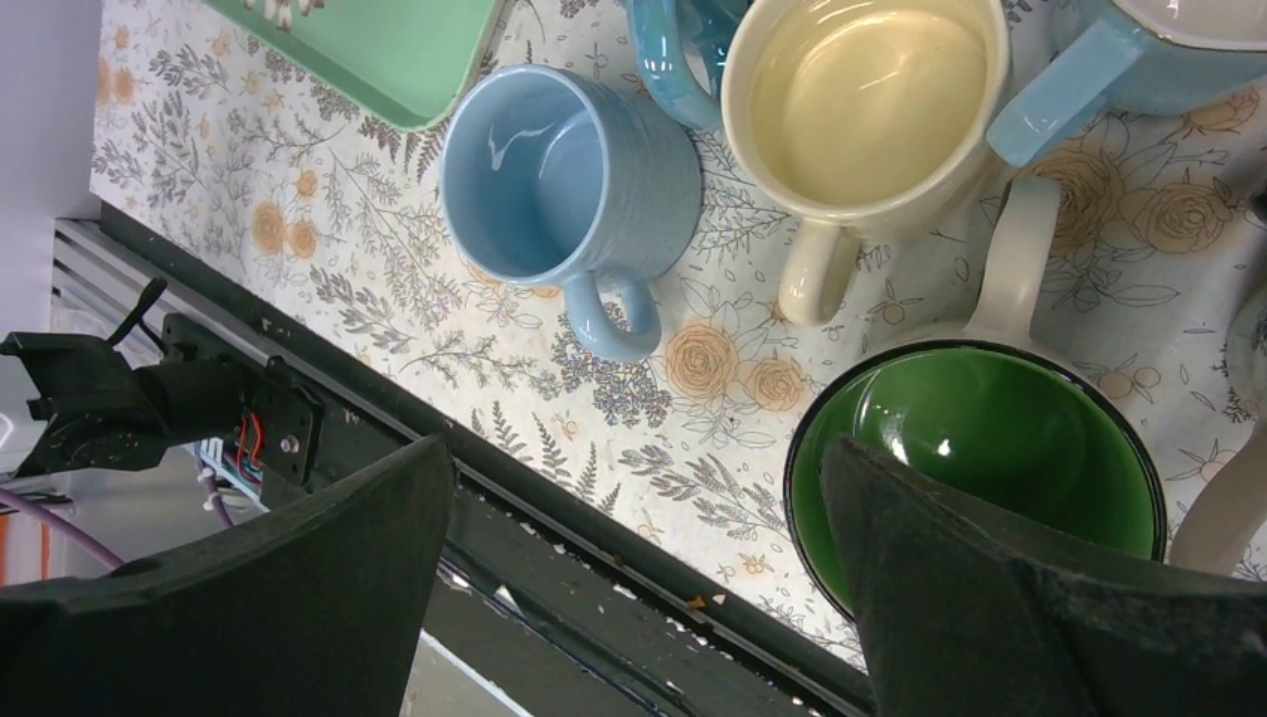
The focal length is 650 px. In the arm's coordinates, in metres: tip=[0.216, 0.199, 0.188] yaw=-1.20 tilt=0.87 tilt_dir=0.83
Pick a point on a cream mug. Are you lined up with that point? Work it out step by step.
Cream mug: at (864, 82)
Where the gripper would land, going straight down: (818, 362)
Error right in the image ≈ 0.018 m
Error up in the image ≈ 0.125 m
Image right, in the arm's axes = (cos(yaw), sin(yaw)) = (cos(-1.20), sin(-1.20)) = (0.362, -0.932)
Image up, in the arm's axes = (-sin(yaw), cos(yaw)) = (0.932, 0.362)
Move = error right · image right + error up · image up = 0.018 · (0.362, -0.932) + 0.125 · (0.932, 0.362) = (0.123, 0.028) m
Target = tip + move = (0.216, 0.199) + (0.123, 0.028) = (0.339, 0.227) m
Length of the move = √(0.123² + 0.028²) = 0.126 m
Lined up (within 0.02 m)? 0.126 ≥ 0.02, so no
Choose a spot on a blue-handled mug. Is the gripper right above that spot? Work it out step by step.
Blue-handled mug: at (692, 103)
Where the gripper would land, going straight down: (818, 362)
Error right in the image ≈ -0.029 m
Error up in the image ≈ 0.104 m
Image right, in the arm's axes = (cos(yaw), sin(yaw)) = (cos(-1.20), sin(-1.20)) = (0.362, -0.932)
Image up, in the arm's axes = (-sin(yaw), cos(yaw)) = (0.932, 0.362)
Move = error right · image right + error up · image up = -0.029 · (0.362, -0.932) + 0.104 · (0.932, 0.362) = (0.086, 0.065) m
Target = tip + move = (0.216, 0.199) + (0.086, 0.065) = (0.302, 0.264) m
Length of the move = √(0.086² + 0.065²) = 0.108 m
Lined up (within 0.02 m)? 0.108 ≥ 0.02, so no
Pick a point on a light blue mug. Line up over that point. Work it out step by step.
Light blue mug: at (570, 163)
Where the gripper would land, going straight down: (818, 362)
Error right in the image ≈ -0.134 m
Error up in the image ≈ 0.103 m
Image right, in the arm's axes = (cos(yaw), sin(yaw)) = (cos(-1.20), sin(-1.20)) = (0.362, -0.932)
Image up, in the arm's axes = (-sin(yaw), cos(yaw)) = (0.932, 0.362)
Move = error right · image right + error up · image up = -0.134 · (0.362, -0.932) + 0.103 · (0.932, 0.362) = (0.047, 0.162) m
Target = tip + move = (0.216, 0.199) + (0.047, 0.162) = (0.263, 0.361) m
Length of the move = √(0.047² + 0.162²) = 0.169 m
Already lined up (within 0.02 m)? 0.169 ≥ 0.02, so no
